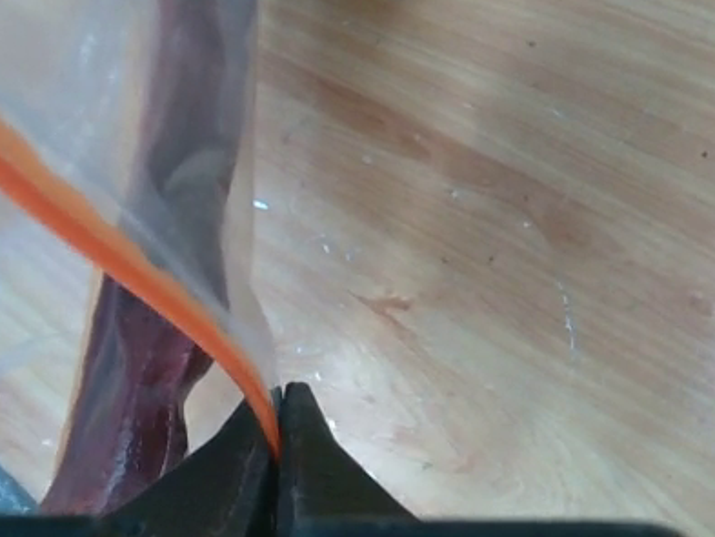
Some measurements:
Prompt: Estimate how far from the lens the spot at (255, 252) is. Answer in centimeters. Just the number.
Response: 31.5

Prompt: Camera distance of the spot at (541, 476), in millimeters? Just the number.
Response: 265

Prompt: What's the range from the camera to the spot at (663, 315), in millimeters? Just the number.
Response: 247

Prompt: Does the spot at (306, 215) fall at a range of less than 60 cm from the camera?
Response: Yep

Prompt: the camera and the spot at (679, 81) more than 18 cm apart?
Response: Yep

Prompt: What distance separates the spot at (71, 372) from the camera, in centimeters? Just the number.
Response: 36.3

